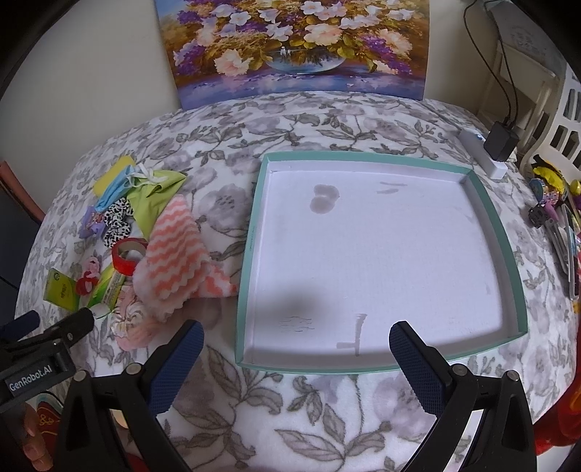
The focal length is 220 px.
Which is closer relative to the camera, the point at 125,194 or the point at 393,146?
the point at 125,194

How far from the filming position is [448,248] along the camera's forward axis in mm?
205

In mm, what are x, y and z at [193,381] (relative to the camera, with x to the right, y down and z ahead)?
(-93, 116, 168)

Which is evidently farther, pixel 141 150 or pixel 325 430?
pixel 141 150

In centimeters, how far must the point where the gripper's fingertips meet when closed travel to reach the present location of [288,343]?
6.4

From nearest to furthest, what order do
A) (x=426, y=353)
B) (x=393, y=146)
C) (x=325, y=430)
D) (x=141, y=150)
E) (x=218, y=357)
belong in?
(x=426, y=353) → (x=325, y=430) → (x=218, y=357) → (x=393, y=146) → (x=141, y=150)

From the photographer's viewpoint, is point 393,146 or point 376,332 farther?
point 393,146

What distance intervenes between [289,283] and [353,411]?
0.13 m

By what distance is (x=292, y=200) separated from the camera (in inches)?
9.76

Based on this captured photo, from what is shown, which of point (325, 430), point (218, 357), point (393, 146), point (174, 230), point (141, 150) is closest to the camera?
point (325, 430)

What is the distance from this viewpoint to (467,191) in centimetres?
23.9

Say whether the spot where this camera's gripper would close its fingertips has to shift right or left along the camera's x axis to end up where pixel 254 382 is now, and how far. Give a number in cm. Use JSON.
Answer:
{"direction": "left", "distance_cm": 3.5}

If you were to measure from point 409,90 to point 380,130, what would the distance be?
8.83 inches

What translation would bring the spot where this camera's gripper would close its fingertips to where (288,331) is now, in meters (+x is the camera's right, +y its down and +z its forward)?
(-0.006, 0.028, 0.056)

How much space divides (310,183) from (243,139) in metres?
0.16

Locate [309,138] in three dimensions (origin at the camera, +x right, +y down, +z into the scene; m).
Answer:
(0.023, -0.178, 0.306)

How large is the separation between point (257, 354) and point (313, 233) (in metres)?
0.13

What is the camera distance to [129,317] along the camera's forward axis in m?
0.17

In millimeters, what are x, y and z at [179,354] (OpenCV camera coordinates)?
(-48, 42, 79)

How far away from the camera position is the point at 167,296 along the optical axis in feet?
0.55

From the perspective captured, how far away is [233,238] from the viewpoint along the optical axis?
0.23 m

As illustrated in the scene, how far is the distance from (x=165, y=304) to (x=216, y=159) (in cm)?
23.1

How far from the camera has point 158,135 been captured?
15.11 inches

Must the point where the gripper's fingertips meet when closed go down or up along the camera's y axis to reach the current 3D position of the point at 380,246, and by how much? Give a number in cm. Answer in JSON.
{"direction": "up", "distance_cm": 4.6}

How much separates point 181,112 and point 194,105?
41 millimetres

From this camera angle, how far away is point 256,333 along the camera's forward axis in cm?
18.6

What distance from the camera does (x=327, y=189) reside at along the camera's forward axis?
252mm
